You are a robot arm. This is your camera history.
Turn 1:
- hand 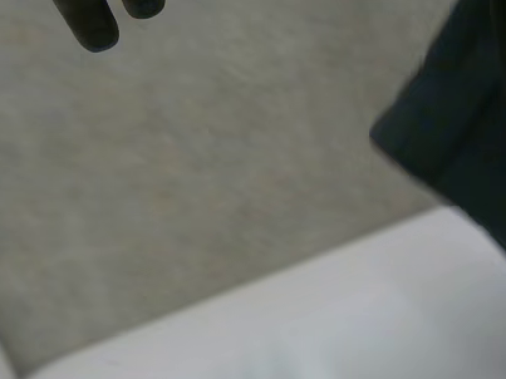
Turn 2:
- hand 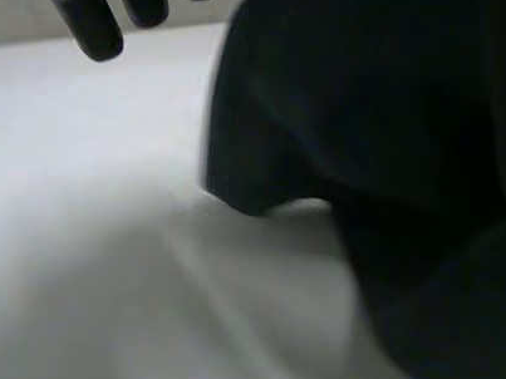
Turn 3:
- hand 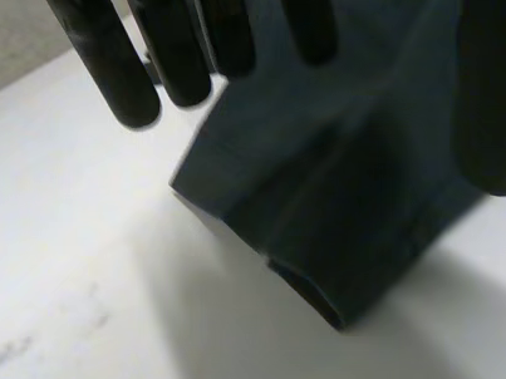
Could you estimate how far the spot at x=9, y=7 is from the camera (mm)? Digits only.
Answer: 665
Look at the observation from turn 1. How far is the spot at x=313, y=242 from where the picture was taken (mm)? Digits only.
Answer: 708
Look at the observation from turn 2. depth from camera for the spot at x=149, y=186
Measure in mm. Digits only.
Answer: 338
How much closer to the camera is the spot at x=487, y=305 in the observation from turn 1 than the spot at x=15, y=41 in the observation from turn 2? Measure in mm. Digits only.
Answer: 101
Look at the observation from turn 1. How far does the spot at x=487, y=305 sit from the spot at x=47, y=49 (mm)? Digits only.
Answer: 580
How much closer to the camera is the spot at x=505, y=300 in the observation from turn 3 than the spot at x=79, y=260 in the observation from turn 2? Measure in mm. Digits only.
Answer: 141
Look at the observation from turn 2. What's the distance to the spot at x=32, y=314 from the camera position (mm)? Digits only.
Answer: 259
